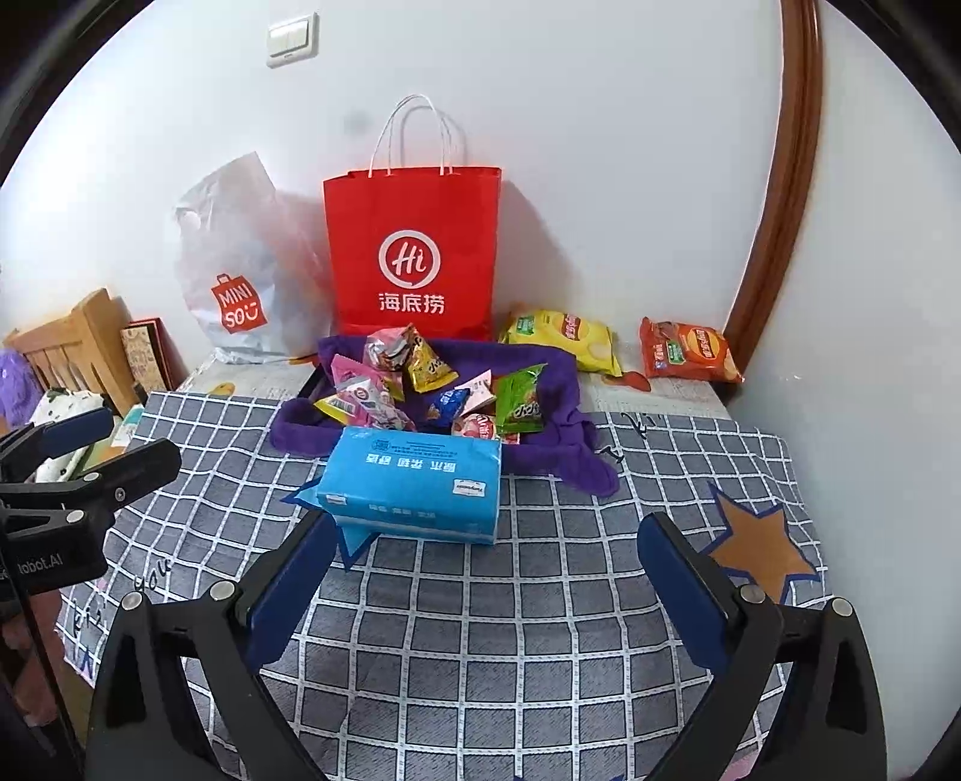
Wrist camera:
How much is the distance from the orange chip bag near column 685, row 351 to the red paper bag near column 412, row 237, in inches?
18.0 in
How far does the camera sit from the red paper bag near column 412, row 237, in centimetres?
42.7 cm
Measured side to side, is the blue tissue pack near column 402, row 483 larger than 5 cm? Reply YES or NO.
YES
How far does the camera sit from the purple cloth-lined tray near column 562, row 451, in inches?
14.3 in
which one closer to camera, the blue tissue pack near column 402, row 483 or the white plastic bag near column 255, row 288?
the blue tissue pack
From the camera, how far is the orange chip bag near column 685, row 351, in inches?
21.7 in
